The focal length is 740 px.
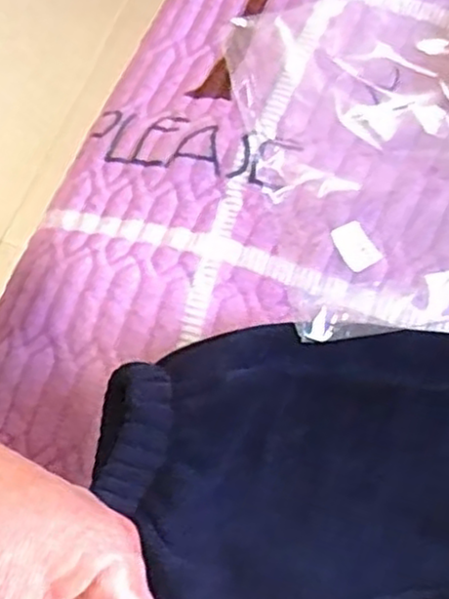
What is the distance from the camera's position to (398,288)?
442 mm

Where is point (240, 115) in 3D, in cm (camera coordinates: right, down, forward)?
(1.2, -13.1, 52.6)

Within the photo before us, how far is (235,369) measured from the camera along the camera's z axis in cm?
40.8

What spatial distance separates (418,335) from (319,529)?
0.131 m

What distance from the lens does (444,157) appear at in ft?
1.602

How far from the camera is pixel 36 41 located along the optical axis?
60.89 inches

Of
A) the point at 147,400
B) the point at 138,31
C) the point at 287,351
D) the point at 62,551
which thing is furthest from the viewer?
the point at 138,31

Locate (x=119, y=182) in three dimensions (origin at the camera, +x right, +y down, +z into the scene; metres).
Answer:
(-0.076, -0.085, 0.538)

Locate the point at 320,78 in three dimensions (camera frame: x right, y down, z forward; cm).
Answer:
(6.7, -15.5, 51.6)

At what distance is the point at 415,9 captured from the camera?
0.533 metres

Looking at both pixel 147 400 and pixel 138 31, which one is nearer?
pixel 147 400

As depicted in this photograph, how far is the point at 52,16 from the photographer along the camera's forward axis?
150.7cm

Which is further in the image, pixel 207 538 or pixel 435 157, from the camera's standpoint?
pixel 435 157

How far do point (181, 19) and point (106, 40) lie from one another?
94.8cm

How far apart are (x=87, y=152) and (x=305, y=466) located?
0.973 feet

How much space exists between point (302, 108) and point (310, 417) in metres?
0.217

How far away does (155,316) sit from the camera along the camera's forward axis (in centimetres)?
46.7

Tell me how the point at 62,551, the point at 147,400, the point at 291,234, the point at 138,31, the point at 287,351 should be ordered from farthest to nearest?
1. the point at 138,31
2. the point at 291,234
3. the point at 287,351
4. the point at 147,400
5. the point at 62,551

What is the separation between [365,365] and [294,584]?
0.429ft

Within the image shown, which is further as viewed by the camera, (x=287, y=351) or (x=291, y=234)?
(x=291, y=234)

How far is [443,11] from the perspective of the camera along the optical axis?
525 mm

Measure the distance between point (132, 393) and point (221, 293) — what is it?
110mm

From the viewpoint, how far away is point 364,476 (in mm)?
428
